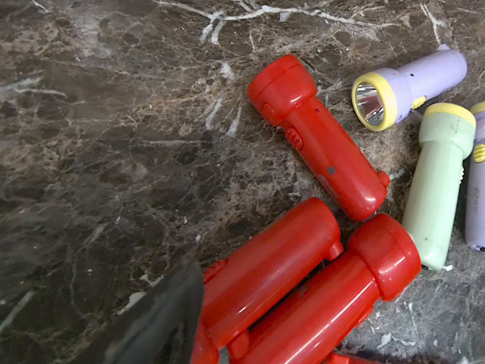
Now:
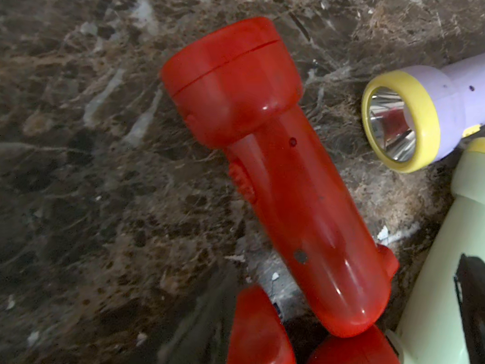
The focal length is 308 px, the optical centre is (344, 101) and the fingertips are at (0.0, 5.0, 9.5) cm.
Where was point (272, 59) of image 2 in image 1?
[299, 72]
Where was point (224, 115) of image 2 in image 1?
[280, 102]
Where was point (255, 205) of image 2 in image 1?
[302, 149]
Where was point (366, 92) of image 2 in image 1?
[353, 90]
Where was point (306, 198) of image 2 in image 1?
[328, 139]
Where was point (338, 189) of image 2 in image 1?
[345, 135]
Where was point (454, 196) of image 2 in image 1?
[420, 145]
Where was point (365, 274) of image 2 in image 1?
[369, 179]
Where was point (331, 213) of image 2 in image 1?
[343, 145]
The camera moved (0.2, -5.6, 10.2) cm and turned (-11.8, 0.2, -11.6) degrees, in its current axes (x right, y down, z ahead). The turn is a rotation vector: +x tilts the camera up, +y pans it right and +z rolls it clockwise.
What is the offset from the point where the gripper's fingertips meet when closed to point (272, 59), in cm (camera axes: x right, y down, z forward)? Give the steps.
Same point in image 1: (299, 72)
Lens distortion: small
Without the rotation = (299, 72) rotated by (11.8, -0.2, 11.6) degrees = (310, -3)
Shift in y = -3 − 59 = -62 px
Pixels from centre = -3 − 101 = -104 px
Depth = (focal length × move down − pixels from centre × move ahead) / shift = (308 × (-5.6) − (-104) × 10.2) / (-62) = (-1724.8 − (-1060.8)) / (-62) = -664 / (-62) = 10.7 cm
Right of the camera = (x − centre x) × depth / focal length = (272 − 344) × 10.7 / 308 = -2.5 cm
Down from the camera = (y − centre y) × depth / focal length = (59 − 101) × 10.7 / 308 = -1.5 cm
Offset = (right, down, depth) − fingertips = (-2.5, -1.5, 10.7) − (0.0, 5.0, 9.5) = (-2.5, -6.5, 1.2) cm
Is that point where the fingertips would close? no
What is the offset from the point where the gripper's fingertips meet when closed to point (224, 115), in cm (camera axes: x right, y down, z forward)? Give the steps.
Same point in image 1: (280, 102)
Lens distortion: small
Without the rotation = (280, 102) rotated by (11.8, -0.2, 11.6) degrees = (285, 25)
Shift in y = 25 − 115 = -90 px
Pixels from centre = 25 − 101 = -76 px
Depth = (focal length × move down − pixels from centre × move ahead) / shift = (308 × (-5.6) − (-76) × 10.2) / (-90) = (-1724.8 − (-775.2)) / (-90) = -949.6 / (-90) = 10.6 cm
Right of the camera = (x − centre x) × depth / focal length = (224 − 344) × 10.6 / 308 = -4.1 cm
Down from the camera = (y − centre y) × depth / focal length = (115 − 101) × 10.6 / 308 = 0.5 cm
Offset = (right, down, depth) − fingertips = (-4.1, 0.5, 10.6) − (0.0, 5.0, 9.5) = (-4.1, -4.5, 1.1) cm
Is that point where the fingertips would close? no
